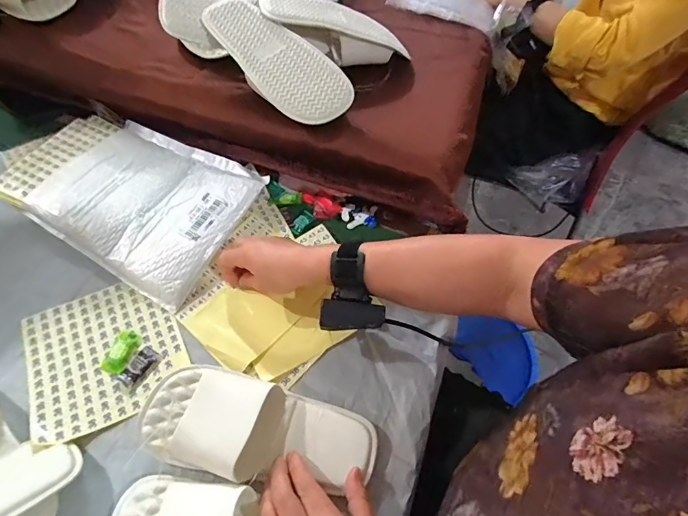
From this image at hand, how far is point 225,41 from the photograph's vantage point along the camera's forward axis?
1.751 ft

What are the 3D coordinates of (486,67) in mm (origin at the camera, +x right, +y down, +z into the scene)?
(238, -318, 677)

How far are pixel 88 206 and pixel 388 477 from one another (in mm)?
502

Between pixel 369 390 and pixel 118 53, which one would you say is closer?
pixel 369 390

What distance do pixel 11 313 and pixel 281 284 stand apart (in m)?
0.322

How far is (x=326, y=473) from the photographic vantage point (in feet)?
1.298

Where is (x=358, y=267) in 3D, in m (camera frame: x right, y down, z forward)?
(0.015, 0.010, 0.430)

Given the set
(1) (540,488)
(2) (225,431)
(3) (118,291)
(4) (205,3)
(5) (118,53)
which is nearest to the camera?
(1) (540,488)

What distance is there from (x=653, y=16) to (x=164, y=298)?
820mm

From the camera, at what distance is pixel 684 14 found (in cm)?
61.8

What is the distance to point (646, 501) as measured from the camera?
0.696ft

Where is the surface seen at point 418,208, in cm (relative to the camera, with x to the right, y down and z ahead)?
(9.6, -6.5, 52.8)

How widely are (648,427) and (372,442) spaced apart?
256 millimetres

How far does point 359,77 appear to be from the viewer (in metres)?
0.595

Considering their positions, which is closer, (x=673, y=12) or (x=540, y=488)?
(x=540, y=488)

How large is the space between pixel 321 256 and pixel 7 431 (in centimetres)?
36.4

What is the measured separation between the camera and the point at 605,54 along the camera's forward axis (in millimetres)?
652

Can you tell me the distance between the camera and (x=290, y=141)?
556 mm

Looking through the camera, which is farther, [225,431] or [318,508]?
[225,431]

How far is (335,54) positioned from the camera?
24.45 inches

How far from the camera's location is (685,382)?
0.798 feet

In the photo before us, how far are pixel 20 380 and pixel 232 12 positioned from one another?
0.522 m

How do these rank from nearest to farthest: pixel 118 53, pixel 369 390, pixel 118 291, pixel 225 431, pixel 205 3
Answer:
pixel 225 431 → pixel 369 390 → pixel 118 291 → pixel 205 3 → pixel 118 53
